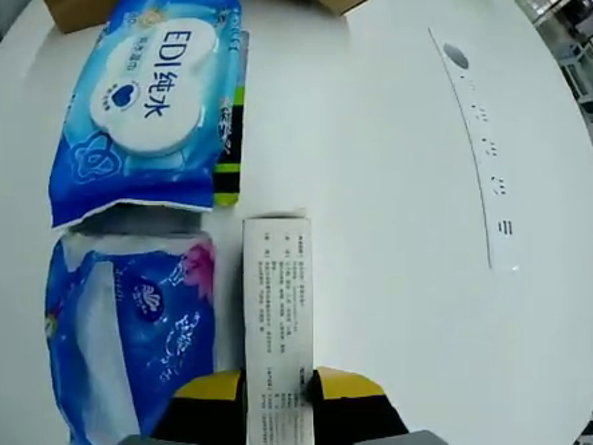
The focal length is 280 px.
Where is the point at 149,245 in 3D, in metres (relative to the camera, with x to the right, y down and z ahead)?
(-0.065, 0.009, 0.112)

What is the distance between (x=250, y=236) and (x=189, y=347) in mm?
56

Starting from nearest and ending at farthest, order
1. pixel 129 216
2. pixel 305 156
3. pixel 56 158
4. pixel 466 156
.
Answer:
pixel 56 158
pixel 129 216
pixel 305 156
pixel 466 156

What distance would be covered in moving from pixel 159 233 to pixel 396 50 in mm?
274

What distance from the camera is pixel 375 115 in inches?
8.27

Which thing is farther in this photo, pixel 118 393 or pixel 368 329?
pixel 368 329

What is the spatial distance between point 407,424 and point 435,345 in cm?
6.8

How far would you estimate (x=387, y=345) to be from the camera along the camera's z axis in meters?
0.175

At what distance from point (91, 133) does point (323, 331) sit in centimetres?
18.6

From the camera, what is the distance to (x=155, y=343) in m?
0.097

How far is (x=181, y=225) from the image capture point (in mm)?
162

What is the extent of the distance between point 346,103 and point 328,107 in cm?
1.6

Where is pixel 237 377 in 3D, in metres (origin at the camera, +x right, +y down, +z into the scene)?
(-0.023, 0.061, 0.098)

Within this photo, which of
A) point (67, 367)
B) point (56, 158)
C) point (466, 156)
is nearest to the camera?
point (67, 367)

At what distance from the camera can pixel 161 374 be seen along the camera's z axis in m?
0.093

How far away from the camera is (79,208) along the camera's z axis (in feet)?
0.377

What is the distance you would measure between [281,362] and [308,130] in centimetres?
15.2

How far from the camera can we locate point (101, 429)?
0.076 meters

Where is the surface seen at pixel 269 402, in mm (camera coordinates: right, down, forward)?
(-10, 71, 95)

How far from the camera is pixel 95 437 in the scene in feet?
0.242

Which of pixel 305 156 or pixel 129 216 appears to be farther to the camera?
pixel 305 156

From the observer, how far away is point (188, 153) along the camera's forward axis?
133 mm

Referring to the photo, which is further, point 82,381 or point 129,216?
point 129,216
